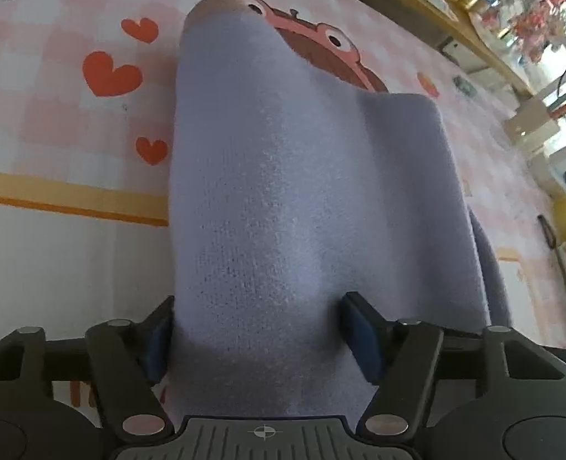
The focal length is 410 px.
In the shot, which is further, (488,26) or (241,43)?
(488,26)

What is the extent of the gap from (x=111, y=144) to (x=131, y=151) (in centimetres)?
1.1

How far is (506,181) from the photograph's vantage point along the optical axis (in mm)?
454

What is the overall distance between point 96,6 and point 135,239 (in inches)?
6.02

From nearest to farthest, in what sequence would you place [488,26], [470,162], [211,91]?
[211,91]
[470,162]
[488,26]

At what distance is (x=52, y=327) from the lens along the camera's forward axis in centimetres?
13.2

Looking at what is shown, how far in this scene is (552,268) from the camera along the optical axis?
444 mm

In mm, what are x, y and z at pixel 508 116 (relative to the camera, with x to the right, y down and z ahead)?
(378, -182, 600)

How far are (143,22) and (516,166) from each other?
0.506 m

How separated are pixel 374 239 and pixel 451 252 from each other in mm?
41

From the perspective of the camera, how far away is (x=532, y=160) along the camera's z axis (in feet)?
1.814

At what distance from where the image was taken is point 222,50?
0.165 metres

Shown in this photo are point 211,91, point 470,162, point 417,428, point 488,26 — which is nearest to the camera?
point 417,428

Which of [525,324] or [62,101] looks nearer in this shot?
[62,101]

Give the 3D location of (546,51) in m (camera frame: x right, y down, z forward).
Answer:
(0.477, -0.309, 0.582)

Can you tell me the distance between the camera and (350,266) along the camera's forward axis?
0.162 meters

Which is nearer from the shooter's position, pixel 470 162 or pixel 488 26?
pixel 470 162

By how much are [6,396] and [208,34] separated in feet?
0.536

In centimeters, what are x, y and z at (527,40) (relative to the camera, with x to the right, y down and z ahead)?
(41.9, -31.0, 55.7)

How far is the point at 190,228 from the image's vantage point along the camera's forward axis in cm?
12.8

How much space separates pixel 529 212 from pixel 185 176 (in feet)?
1.578

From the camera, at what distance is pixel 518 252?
388 mm

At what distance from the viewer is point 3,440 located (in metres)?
0.050
